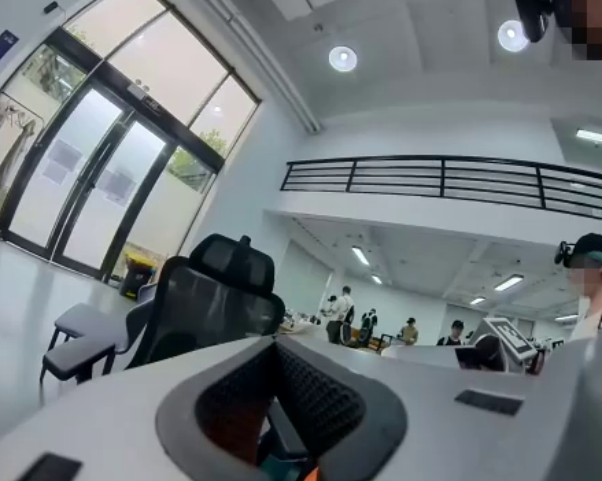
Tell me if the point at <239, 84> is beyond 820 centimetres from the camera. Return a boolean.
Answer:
false
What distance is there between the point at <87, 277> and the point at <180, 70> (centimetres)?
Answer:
359.8 centimetres
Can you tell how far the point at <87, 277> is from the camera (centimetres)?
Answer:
198.7 centimetres
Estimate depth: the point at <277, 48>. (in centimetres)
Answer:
350.4 centimetres
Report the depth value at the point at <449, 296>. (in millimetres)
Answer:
5751 millimetres
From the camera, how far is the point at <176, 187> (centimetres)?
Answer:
298.1 centimetres
